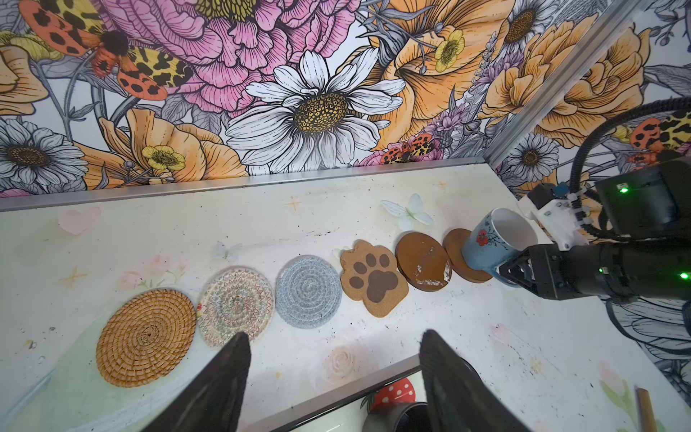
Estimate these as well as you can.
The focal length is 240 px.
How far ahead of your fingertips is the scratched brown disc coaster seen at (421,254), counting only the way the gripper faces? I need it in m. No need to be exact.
Around 0.31m.
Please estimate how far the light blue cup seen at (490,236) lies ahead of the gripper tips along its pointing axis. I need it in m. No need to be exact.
Around 0.27m.
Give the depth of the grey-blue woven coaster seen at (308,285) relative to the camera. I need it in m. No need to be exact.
Around 0.39m.
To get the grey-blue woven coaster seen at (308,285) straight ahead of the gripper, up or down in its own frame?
Down.
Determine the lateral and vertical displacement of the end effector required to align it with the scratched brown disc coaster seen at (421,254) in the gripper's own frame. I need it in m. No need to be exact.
0.17m right, 0.19m down.
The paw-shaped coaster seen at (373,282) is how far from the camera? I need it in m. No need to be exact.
Around 0.41m.
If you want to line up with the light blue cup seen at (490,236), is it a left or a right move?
Right.
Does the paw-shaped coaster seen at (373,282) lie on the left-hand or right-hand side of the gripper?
Right.
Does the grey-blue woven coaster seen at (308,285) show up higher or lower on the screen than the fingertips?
Higher.
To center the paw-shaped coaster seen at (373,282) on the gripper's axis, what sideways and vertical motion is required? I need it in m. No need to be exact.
0.07m right, 0.20m down.
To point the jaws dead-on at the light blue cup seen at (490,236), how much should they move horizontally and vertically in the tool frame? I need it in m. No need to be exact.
0.26m right, 0.13m down.
